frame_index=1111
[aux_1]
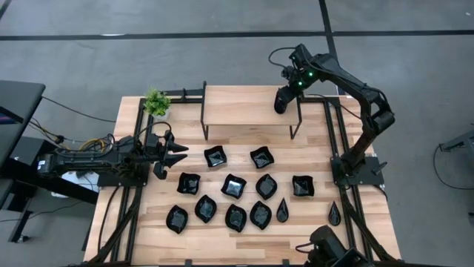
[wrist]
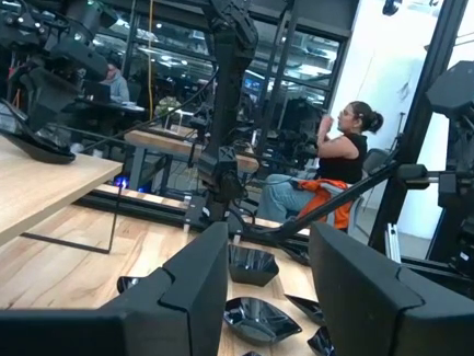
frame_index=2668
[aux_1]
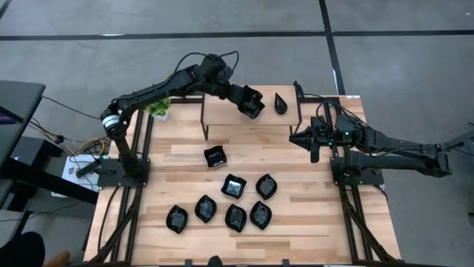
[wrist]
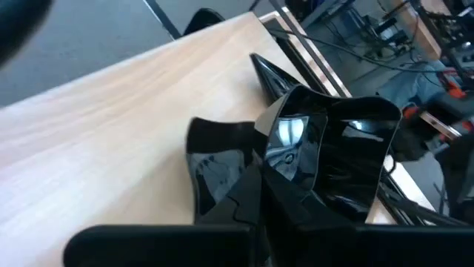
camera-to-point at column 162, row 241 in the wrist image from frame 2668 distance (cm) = 3.5
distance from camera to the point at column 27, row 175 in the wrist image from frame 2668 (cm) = 14.4
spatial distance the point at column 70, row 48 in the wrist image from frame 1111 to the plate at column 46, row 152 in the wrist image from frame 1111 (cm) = 13.7
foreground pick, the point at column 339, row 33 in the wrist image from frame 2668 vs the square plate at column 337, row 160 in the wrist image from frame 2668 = square plate at column 337, row 160 in the wrist image from frame 2668
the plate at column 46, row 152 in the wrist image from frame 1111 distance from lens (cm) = 43.8
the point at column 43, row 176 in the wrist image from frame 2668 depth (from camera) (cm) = 14.8
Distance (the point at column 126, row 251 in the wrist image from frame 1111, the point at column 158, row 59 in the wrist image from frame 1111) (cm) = 349.5
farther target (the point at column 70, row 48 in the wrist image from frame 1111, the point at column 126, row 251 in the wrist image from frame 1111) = point at column 126, row 251 in the wrist image from frame 1111
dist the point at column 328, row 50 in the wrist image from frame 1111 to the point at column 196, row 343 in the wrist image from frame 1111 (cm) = 434.1
